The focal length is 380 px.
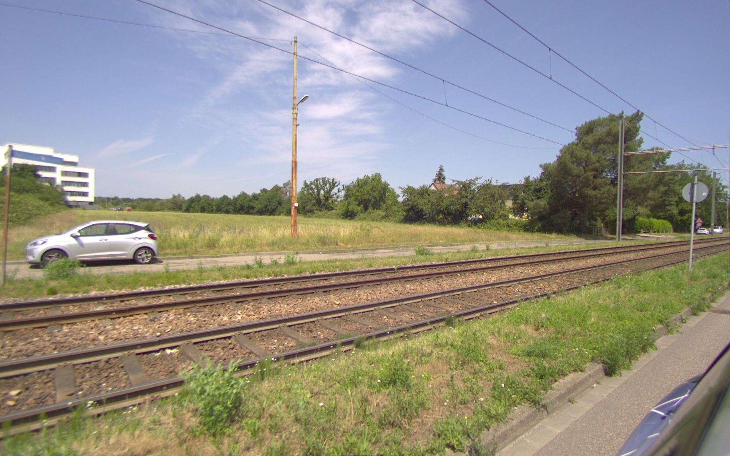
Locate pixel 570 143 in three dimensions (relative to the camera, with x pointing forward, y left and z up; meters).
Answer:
(46.72, -26.10, 9.55)

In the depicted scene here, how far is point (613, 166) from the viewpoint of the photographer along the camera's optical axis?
1619 inches

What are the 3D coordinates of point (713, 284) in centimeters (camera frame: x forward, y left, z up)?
(854, -799, -132)

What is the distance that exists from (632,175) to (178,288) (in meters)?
46.2

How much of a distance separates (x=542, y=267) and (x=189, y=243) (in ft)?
49.0

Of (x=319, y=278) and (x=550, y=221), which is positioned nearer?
(x=319, y=278)

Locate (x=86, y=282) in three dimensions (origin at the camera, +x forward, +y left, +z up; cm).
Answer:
(846, 612, -126)

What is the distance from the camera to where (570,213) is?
45.3 m

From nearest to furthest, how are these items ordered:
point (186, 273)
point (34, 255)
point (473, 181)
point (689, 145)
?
point (186, 273)
point (34, 255)
point (689, 145)
point (473, 181)

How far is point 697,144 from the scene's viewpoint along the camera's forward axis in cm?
2905

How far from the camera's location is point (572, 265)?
15.6 m

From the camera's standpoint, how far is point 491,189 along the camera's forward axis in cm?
5607

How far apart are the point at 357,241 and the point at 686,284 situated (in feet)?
53.6

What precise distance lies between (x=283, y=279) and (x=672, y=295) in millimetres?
8470

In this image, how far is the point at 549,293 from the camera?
8.97 meters

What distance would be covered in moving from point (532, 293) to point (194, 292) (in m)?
8.13

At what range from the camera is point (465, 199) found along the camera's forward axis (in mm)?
55234

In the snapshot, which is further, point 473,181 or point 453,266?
point 473,181

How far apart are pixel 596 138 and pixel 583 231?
10.9 m

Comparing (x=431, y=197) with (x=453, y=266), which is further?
(x=431, y=197)

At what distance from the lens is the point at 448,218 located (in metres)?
61.6

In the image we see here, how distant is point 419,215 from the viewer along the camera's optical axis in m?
67.0

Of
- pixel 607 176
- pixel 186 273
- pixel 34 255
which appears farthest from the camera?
pixel 607 176
